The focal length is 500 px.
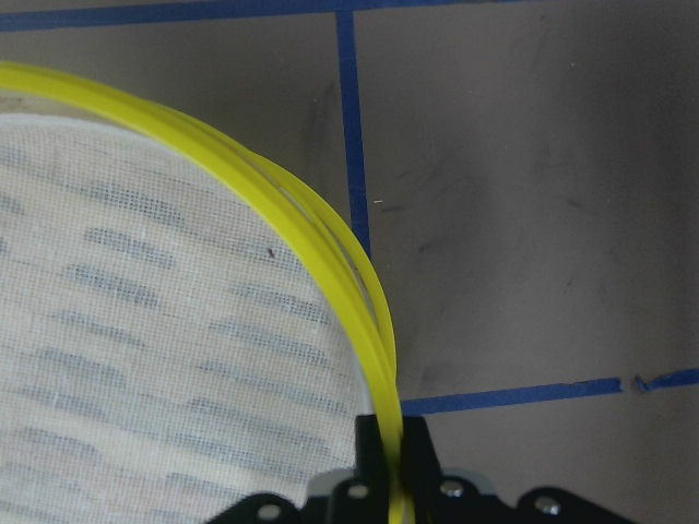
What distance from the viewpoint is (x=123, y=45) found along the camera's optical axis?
277mm

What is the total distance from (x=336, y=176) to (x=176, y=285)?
146 mm

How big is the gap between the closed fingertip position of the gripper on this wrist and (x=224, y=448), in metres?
0.06

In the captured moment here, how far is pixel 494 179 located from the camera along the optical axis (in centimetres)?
29.8

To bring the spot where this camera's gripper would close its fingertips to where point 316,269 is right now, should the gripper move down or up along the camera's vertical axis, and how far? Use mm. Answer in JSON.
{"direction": "up", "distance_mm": 57}

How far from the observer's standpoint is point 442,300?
0.987 feet

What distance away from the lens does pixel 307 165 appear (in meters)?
0.29

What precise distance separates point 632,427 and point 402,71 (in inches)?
10.27

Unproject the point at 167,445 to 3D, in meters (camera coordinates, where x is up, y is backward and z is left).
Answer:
(-0.065, -0.174, 0.065)

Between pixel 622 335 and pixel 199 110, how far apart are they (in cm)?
28.5

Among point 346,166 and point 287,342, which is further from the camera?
point 346,166

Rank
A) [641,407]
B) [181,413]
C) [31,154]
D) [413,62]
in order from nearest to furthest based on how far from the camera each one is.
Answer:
1. [31,154]
2. [181,413]
3. [413,62]
4. [641,407]

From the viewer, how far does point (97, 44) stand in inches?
10.85

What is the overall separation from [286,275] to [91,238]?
0.06 metres

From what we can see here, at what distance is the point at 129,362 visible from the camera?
0.17 metres

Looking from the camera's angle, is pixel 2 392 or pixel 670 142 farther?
pixel 670 142

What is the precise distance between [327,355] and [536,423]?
0.659 ft

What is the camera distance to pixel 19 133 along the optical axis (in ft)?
0.49

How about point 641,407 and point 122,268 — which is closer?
point 122,268

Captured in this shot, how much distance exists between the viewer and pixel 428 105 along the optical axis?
292 millimetres

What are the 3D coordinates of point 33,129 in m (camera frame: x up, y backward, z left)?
(0.038, -0.147, 0.095)

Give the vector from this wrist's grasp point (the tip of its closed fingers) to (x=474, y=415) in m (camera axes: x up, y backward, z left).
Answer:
(-0.035, -0.148, -0.061)

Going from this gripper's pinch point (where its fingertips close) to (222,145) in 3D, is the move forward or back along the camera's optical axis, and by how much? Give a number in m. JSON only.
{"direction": "back", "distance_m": 0.030}

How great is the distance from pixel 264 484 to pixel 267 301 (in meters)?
0.06

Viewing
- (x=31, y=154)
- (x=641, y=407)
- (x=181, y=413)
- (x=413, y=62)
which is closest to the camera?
(x=31, y=154)

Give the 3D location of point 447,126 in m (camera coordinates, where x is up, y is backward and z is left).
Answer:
(0.077, -0.294, -0.053)

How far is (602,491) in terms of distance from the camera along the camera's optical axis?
1.041ft
